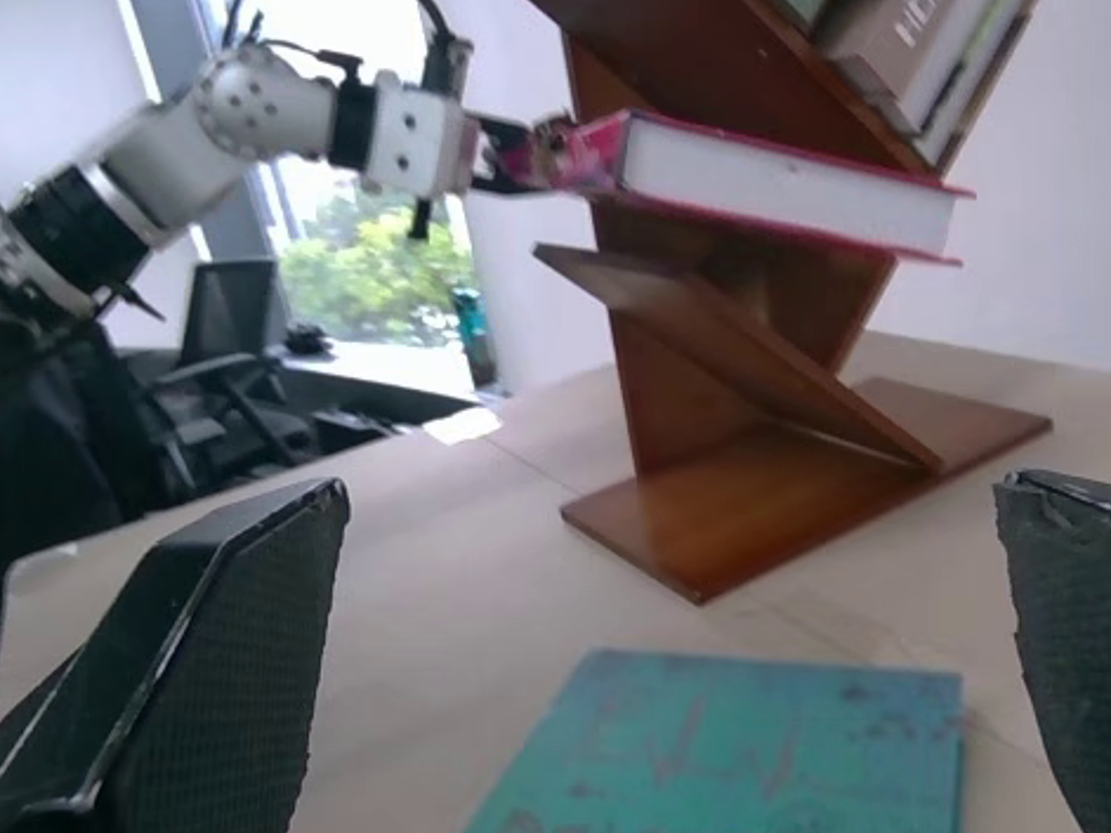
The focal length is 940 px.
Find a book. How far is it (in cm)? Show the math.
Position in the image: (701, 815)
Endpoints: (477, 812), (956, 812)
Span in the image = 956 − 477 = 479 px
Real span ≈ 16.9 cm
Distance = focal length × real span / span in the image = 940 × 16.9 / 479 = 33.2 cm
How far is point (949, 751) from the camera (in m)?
0.333
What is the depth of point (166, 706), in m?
0.063
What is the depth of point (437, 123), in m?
0.471
